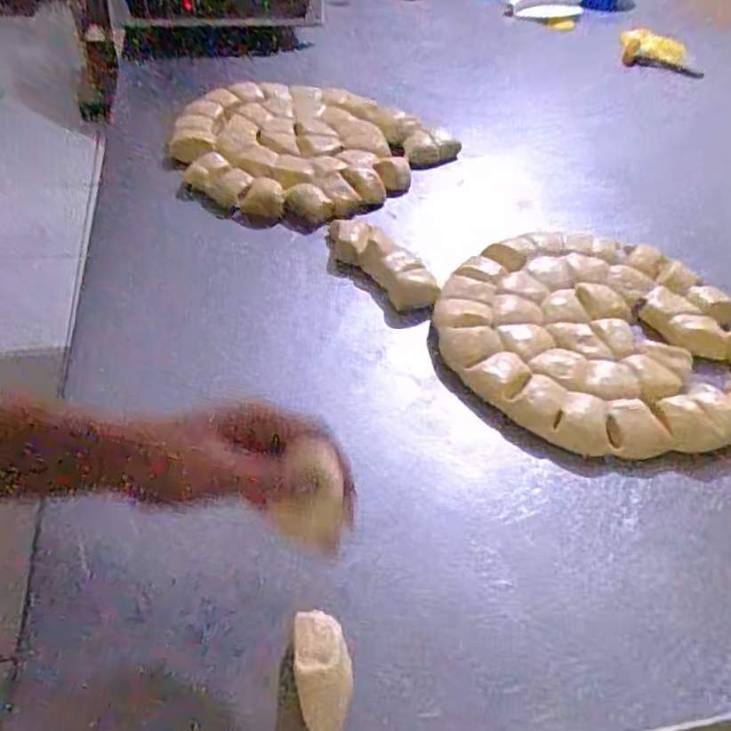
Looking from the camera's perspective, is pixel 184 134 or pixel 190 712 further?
pixel 184 134

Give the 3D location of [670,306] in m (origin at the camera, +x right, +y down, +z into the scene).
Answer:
(0.305, -0.059, 0.647)

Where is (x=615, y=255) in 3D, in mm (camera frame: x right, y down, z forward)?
(266, -117, 686)

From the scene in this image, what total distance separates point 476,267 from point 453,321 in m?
0.08

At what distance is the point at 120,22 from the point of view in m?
1.03

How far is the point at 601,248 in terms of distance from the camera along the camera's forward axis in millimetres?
693

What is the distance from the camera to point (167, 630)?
0.37m

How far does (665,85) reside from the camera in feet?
3.23

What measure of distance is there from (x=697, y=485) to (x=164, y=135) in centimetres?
69.9

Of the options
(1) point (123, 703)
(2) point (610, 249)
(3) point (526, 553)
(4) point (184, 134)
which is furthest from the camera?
(4) point (184, 134)

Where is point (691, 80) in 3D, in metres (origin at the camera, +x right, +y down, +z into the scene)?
(0.514, -0.450, 1.021)

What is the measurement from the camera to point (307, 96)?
87.6 cm

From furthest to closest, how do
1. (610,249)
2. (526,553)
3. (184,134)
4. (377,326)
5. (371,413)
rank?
(184,134) → (610,249) → (377,326) → (371,413) → (526,553)

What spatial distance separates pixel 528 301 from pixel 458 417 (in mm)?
152

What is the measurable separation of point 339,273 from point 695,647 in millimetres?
444

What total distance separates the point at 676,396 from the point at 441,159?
467 millimetres

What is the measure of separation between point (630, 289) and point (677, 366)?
0.11 metres

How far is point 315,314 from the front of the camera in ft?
2.11

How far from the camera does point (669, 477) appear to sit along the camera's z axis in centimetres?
51.3

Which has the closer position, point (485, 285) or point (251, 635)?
point (251, 635)

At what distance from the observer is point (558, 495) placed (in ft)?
1.63

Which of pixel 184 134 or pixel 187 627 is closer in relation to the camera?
pixel 187 627

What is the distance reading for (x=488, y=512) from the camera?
1.593 feet
